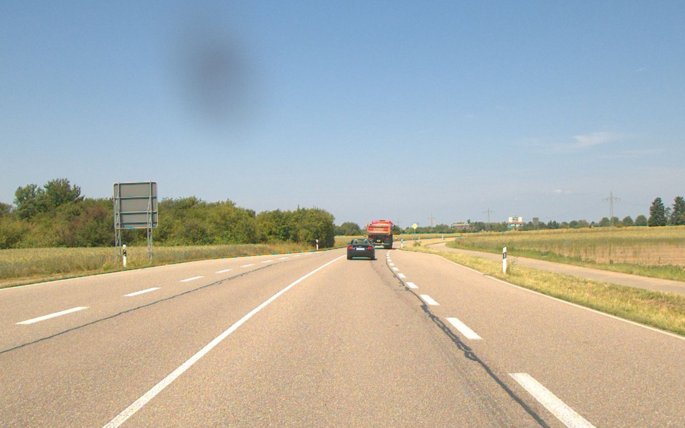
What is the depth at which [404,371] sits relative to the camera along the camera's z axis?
8.67 metres

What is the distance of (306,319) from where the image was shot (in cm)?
1411

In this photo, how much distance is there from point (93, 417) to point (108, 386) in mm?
1380

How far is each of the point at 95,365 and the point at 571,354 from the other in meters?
6.07

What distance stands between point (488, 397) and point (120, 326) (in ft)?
24.6

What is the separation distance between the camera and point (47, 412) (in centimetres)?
660

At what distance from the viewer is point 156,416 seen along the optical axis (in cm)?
648

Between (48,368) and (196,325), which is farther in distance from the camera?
(196,325)

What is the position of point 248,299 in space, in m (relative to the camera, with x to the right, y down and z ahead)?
(-2.24, 1.95, 18.21)

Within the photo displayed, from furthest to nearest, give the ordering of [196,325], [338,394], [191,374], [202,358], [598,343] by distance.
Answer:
[196,325] → [598,343] → [202,358] → [191,374] → [338,394]

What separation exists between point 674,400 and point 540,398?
4.37 ft

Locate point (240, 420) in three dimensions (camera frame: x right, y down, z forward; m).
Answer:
(-0.83, 1.61, 6.21)

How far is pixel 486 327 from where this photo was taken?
43.3 feet

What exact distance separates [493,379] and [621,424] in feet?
7.58

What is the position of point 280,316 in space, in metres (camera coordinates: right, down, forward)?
(-1.20, 1.87, 14.64)

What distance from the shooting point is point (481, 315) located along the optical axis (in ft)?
49.8

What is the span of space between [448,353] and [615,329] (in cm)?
449

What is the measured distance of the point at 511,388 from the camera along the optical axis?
7775mm

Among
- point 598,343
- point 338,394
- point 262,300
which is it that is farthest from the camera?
point 262,300

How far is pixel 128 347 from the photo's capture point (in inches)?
407

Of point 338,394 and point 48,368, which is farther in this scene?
point 48,368

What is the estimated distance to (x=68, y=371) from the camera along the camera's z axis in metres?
8.64

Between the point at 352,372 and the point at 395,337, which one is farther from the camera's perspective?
the point at 395,337
